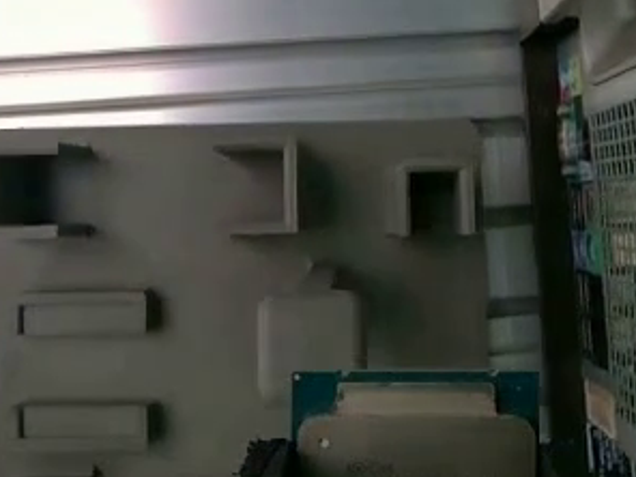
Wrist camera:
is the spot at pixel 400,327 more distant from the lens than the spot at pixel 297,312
Yes.
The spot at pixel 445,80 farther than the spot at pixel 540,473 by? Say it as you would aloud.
Two hundred twenty millimetres.
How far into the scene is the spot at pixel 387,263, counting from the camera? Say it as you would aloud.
Three hundred seventy-two millimetres.
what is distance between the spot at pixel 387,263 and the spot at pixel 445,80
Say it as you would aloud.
Eighty-five millimetres.
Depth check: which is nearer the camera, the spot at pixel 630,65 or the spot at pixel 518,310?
The spot at pixel 630,65.
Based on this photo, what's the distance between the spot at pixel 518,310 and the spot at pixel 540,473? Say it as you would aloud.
Two hundred twenty-eight millimetres.
